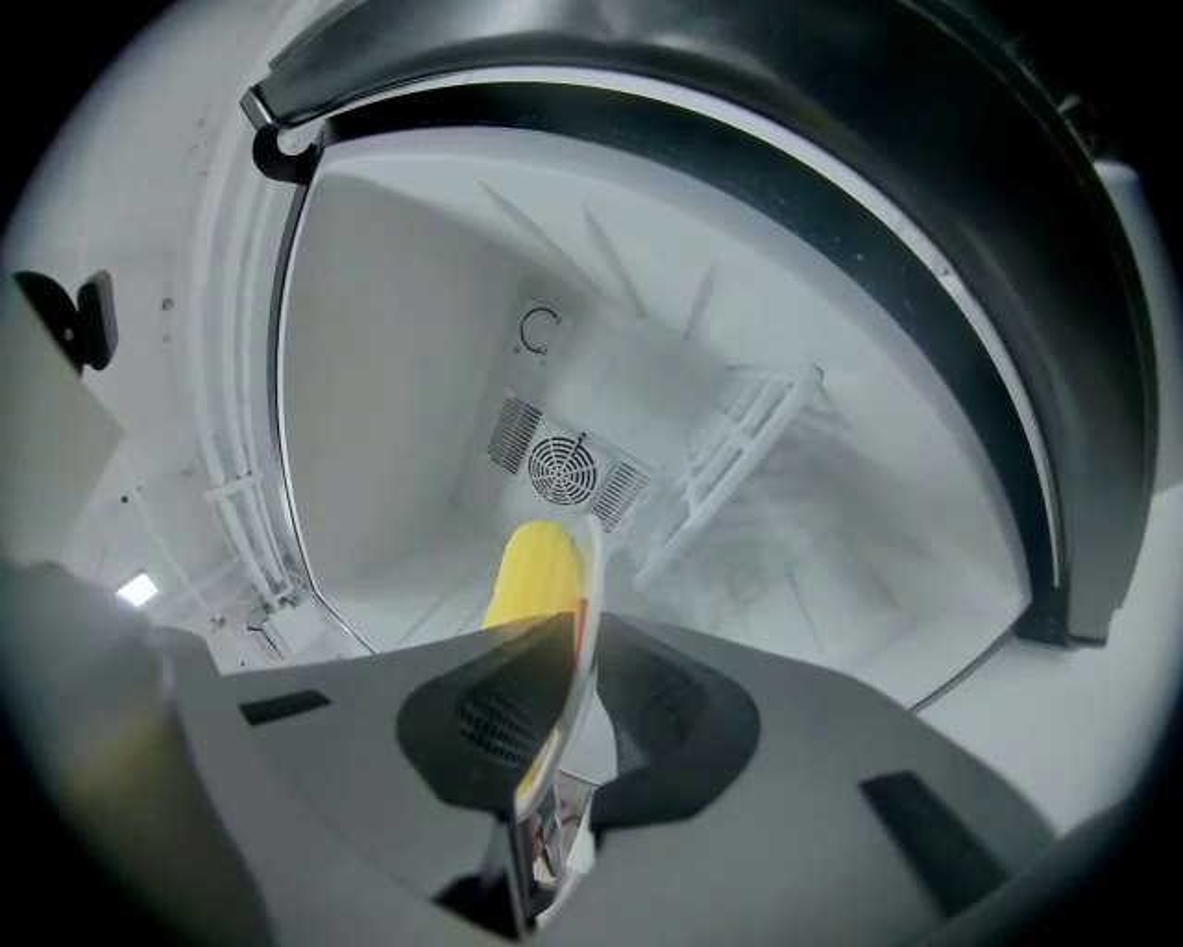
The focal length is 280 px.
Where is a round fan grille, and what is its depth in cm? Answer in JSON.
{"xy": [561, 461], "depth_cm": 30.6}
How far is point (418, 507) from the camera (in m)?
0.323
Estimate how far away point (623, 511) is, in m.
0.308
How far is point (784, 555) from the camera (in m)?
0.248
